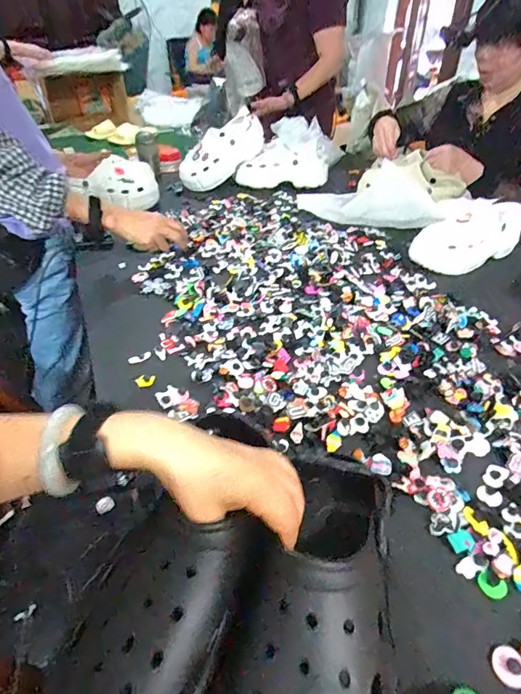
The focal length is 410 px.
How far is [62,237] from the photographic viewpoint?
2.767 ft

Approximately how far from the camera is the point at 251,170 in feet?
3.895

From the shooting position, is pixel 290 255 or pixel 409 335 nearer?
pixel 409 335

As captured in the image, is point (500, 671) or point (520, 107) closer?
point (500, 671)

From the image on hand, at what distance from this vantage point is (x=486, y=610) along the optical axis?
1.178 ft

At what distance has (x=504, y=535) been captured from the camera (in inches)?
15.94

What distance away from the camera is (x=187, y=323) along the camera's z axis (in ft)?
2.276

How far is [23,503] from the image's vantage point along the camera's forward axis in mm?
332

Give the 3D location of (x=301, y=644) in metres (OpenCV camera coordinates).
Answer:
(0.027, 0.195, 0.265)

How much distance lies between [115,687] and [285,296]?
593mm

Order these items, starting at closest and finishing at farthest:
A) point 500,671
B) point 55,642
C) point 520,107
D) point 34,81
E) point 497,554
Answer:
1. point 55,642
2. point 500,671
3. point 497,554
4. point 520,107
5. point 34,81

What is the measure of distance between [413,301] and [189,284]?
15.97 inches

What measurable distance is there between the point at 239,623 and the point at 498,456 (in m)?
0.363

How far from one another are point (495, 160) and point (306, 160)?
52.1cm

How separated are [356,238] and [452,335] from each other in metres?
0.382

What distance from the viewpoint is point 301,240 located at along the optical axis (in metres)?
0.905

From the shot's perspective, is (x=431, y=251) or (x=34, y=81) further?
(x=34, y=81)

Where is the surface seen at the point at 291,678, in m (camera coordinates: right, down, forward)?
(0.020, 0.210, 0.255)

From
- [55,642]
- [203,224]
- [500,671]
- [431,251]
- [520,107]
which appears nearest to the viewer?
[55,642]

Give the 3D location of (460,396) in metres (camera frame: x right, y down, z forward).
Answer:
(0.270, 0.067, 0.552)

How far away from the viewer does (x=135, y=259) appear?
0.861 m

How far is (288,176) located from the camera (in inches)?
46.72

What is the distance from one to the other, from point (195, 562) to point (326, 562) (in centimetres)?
9.7
